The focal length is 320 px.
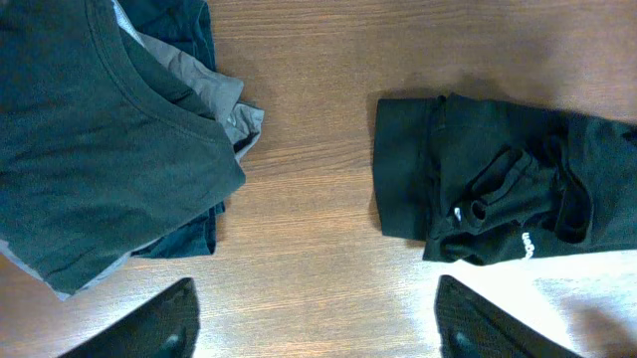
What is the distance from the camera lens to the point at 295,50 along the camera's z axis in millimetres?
402

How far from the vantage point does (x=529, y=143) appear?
1.307ft

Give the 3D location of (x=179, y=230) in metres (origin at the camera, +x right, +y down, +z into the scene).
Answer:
(-0.169, 0.061, 0.388)

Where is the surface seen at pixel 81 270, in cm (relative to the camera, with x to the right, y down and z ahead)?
(-20.0, 7.7, 26.7)

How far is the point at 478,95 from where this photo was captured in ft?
1.358

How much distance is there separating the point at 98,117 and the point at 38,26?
96mm

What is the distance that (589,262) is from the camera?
16.97 inches

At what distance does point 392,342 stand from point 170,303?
1.367 ft

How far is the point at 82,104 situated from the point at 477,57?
44.4 cm

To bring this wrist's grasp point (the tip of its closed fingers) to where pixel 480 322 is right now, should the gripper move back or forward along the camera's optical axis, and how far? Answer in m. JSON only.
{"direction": "back", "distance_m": 0.024}

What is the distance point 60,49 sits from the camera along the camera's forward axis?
290mm

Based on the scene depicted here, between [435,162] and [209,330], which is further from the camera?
[209,330]

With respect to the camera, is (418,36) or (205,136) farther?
(418,36)

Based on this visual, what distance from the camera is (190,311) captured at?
9.1cm

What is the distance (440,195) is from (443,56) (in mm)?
180

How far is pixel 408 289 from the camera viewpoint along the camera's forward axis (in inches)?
16.67

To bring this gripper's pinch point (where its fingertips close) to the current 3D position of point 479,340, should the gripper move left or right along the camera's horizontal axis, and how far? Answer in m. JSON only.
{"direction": "right", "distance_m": 0.037}

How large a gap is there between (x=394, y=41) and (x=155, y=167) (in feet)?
1.033

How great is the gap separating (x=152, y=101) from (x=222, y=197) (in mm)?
116

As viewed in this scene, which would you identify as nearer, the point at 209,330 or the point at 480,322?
the point at 480,322

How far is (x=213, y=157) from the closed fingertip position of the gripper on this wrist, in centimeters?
26.3

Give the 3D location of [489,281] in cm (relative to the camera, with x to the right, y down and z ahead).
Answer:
(22.5, 13.6, 42.7)

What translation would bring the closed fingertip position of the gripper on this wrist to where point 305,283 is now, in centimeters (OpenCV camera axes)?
(-1.8, 10.1, 32.2)

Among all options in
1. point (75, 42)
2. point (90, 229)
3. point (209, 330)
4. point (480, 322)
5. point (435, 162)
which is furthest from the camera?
point (209, 330)

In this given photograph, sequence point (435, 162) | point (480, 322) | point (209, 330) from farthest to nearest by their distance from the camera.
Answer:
point (209, 330) → point (435, 162) → point (480, 322)

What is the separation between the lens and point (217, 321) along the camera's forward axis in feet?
1.363

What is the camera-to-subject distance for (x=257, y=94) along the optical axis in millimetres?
403
